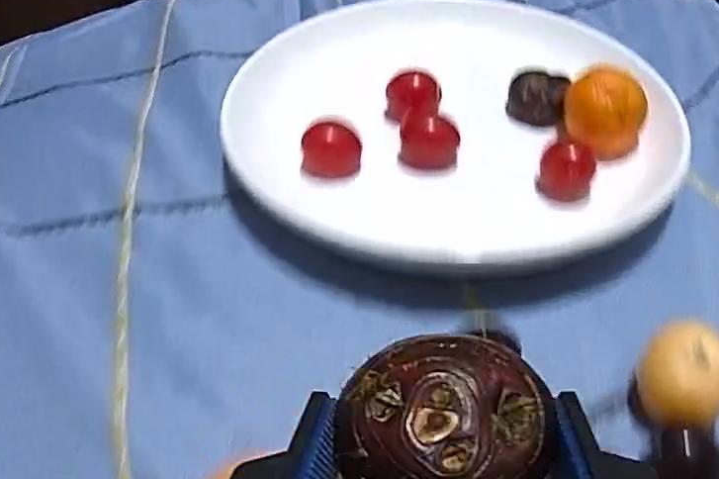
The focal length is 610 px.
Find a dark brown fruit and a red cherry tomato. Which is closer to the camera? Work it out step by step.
Dark brown fruit: at (441, 423), depth ≈ 10.4 cm
Red cherry tomato: at (568, 168), depth ≈ 29.2 cm
Comparison: 10.4 < 29.2
Closer: dark brown fruit
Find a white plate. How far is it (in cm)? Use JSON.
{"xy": [480, 218], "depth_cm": 29.9}
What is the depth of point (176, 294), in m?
0.264
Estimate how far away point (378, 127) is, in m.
0.348
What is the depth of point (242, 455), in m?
0.213
